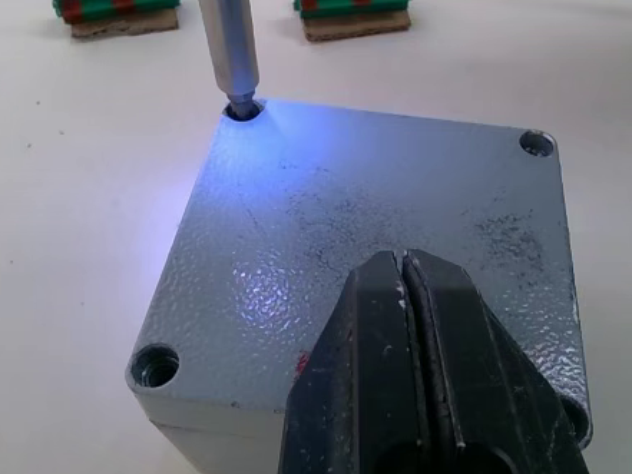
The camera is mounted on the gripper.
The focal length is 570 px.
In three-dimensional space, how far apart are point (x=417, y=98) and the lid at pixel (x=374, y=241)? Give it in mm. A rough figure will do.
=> 103 millimeters.
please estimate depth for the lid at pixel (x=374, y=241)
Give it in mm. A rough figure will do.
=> 109 millimeters.
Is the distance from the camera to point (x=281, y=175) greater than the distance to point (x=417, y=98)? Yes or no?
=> No.
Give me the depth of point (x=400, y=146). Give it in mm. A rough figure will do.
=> 124 millimeters.
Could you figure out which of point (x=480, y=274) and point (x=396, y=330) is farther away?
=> Point (x=480, y=274).
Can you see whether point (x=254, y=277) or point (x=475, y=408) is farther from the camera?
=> Point (x=254, y=277).
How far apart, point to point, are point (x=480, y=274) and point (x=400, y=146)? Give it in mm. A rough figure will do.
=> 36 millimeters.
